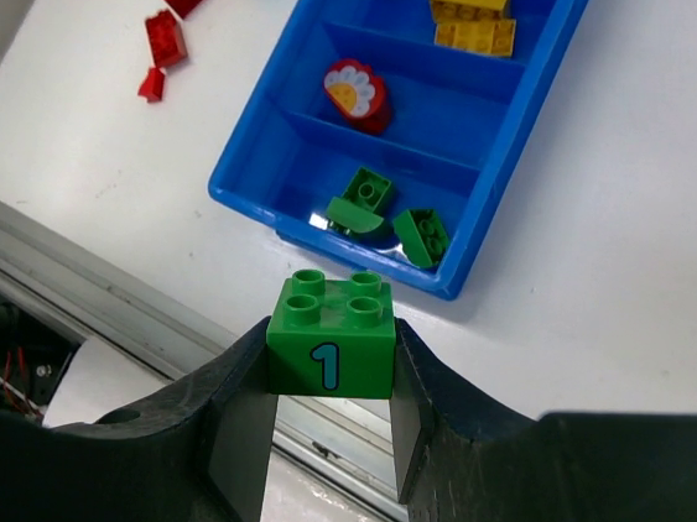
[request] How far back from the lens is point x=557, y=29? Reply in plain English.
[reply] From the viewpoint of this photo, point x=557, y=29 is 31.0 centimeters away.
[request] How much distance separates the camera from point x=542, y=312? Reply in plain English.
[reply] Point x=542, y=312 appears at a camera distance of 35.5 centimeters.
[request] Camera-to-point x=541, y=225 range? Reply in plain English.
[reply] From the lens, point x=541, y=225 is about 36.8 centimeters away.
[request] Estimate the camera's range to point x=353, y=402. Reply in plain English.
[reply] The picture puts point x=353, y=402 at a depth of 38.8 centimeters.
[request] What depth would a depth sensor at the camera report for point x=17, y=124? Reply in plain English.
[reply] The depth at point x=17, y=124 is 58.7 centimeters.
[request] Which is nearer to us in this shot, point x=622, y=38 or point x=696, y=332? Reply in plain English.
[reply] Of point x=622, y=38 and point x=696, y=332, the lower depth value goes to point x=696, y=332.
